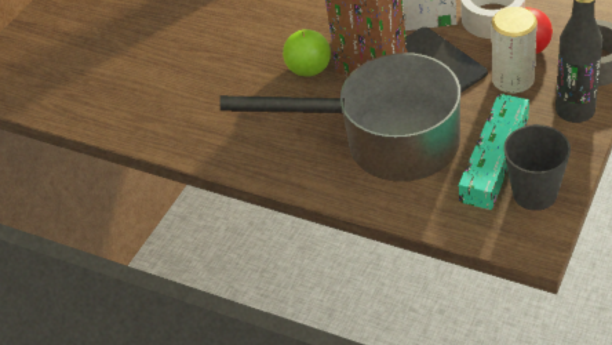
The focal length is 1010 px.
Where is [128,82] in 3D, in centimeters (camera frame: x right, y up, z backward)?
(-28.0, 14.4, -165.0)

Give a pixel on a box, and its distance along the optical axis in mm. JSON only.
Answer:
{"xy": [490, 153], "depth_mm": 1391}

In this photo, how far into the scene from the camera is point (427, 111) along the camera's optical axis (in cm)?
151.1

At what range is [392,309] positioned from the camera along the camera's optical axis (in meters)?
2.149

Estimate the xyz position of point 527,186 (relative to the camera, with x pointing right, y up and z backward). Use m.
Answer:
(0.293, -0.020, -1.318)

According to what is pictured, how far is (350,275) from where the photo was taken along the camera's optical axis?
222.5cm

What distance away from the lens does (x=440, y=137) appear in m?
1.383

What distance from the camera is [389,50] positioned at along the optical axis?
1.503 metres

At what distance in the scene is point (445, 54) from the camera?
5.195ft

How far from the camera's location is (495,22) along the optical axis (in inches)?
56.96

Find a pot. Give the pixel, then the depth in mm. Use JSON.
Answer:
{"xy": [388, 109], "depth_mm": 1525}

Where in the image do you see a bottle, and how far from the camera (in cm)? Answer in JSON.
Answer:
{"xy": [579, 57], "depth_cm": 136.4}

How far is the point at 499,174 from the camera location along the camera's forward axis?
1.368m
